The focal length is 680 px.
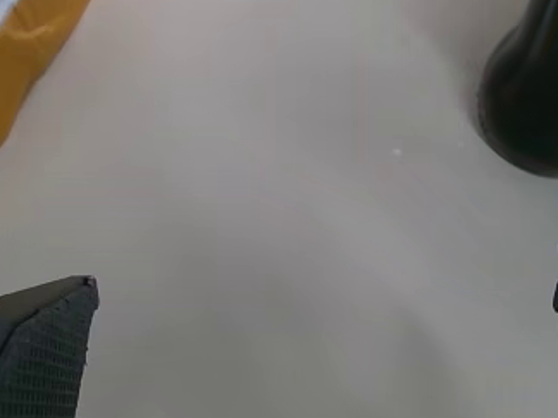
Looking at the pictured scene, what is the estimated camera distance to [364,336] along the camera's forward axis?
195 millimetres

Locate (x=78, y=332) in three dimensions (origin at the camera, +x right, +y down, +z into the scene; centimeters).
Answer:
(-2.8, 1.8, 9.4)

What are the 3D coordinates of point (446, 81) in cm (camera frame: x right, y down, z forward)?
(6.0, -4.6, 24.9)

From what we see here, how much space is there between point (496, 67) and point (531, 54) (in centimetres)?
1.9

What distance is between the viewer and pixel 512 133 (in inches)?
8.78

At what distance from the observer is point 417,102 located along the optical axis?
24.3 centimetres

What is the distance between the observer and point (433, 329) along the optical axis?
19.7cm

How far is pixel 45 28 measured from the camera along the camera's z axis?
23.6 cm

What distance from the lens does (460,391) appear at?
0.605 ft

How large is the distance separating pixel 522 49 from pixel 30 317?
0.181 metres

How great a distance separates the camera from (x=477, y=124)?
0.241 metres

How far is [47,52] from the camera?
0.242 m

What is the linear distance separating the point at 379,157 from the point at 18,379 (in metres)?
0.174

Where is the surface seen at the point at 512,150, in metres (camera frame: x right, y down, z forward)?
(0.077, -0.019, 0.226)

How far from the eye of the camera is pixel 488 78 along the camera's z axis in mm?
232
